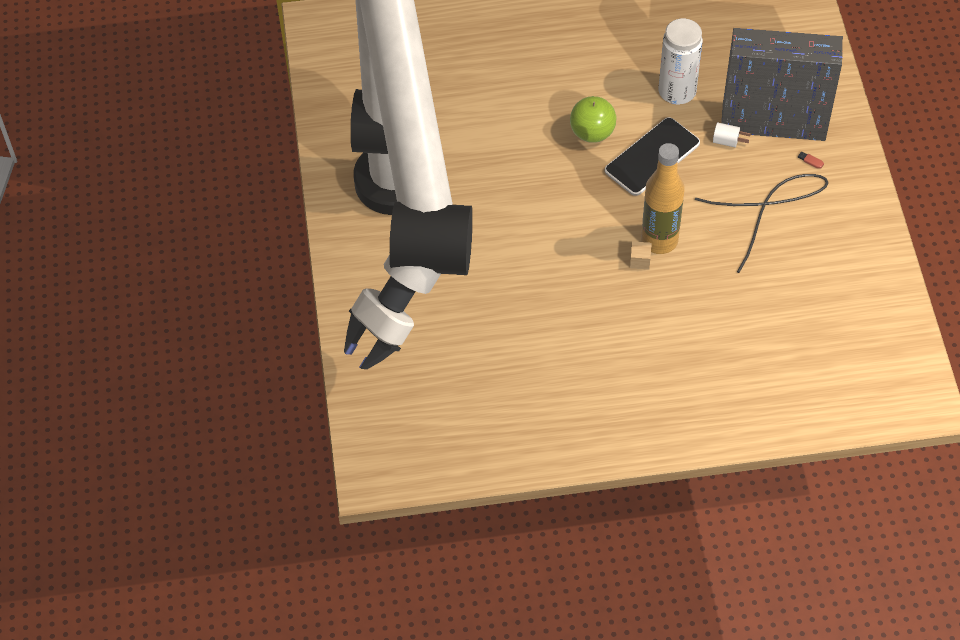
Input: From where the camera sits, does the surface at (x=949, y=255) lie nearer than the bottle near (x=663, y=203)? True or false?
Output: false
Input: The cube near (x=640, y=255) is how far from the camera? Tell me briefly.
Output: Estimated at 3.07 m.
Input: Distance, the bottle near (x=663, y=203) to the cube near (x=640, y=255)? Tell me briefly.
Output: Just about 0.11 m.
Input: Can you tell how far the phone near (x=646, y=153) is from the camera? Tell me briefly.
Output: It's roughly 3.20 m from the lens.
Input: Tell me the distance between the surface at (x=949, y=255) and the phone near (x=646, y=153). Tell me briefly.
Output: Approximately 1.17 m.
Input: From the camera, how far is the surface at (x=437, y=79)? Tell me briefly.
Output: 3.30 m from the camera.
